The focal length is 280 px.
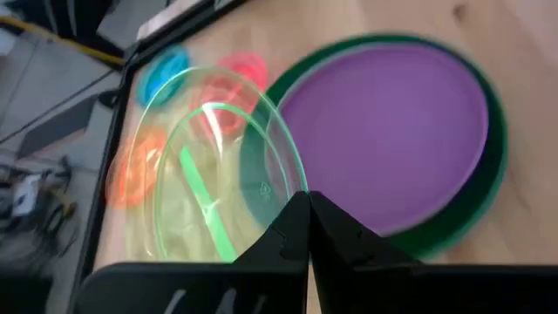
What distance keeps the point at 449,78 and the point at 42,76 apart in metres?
5.244

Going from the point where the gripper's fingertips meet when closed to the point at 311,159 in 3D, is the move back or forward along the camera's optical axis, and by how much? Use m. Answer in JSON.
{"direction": "forward", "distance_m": 0.177}

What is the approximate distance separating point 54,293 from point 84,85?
2.214 metres

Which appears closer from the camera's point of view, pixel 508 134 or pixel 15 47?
pixel 508 134

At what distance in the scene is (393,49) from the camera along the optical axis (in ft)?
0.949

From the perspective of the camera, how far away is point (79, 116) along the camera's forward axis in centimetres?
301.7

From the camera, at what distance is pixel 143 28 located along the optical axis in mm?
784

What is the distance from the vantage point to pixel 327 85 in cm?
30.8

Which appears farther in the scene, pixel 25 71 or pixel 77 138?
pixel 25 71

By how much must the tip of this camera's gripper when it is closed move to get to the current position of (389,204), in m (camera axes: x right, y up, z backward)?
(0.083, -0.019, -0.133)

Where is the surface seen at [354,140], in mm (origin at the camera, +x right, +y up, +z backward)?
(73, 19, -284)

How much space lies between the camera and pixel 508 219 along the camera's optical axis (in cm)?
23.6

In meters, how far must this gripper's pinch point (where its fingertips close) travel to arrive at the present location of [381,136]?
0.192

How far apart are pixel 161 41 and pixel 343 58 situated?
54.1 centimetres

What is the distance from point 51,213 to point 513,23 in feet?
10.377

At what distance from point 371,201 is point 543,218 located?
0.134 m

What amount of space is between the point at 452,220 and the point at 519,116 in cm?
12.5

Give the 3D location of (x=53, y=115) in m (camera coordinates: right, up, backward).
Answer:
(-2.750, 0.535, -3.376)

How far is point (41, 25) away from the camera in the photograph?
1.089 metres

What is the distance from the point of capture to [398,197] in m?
0.242

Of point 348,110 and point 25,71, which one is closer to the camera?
point 348,110

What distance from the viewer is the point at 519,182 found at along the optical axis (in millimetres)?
242

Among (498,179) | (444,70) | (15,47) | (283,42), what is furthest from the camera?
(15,47)

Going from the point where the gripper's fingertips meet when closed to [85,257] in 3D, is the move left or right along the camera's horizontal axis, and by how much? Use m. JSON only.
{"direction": "left", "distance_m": 0.355}

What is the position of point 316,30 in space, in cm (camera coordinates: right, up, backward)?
(5.5, 20.0, -43.5)

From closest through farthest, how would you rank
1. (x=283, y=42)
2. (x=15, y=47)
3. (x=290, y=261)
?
1. (x=290, y=261)
2. (x=283, y=42)
3. (x=15, y=47)

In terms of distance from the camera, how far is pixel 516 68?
275mm
